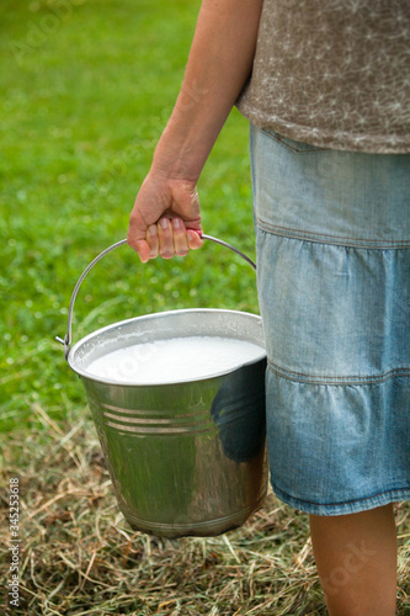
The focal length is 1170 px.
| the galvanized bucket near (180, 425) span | 1.4 ft |
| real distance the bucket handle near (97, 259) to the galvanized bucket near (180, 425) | 0.9 ft |
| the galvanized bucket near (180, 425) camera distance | 5.1 ft |
